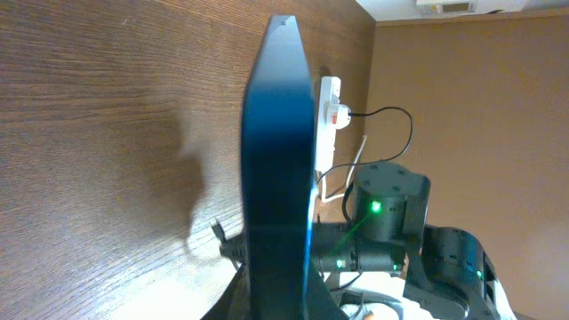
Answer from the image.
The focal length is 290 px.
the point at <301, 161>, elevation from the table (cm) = 23.1
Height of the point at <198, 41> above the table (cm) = 0.0
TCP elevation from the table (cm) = 21.1
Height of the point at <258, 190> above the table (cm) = 22.5
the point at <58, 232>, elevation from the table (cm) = 0.0
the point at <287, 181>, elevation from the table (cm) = 22.9
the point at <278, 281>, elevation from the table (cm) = 22.7
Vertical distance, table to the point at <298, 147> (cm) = 23.1
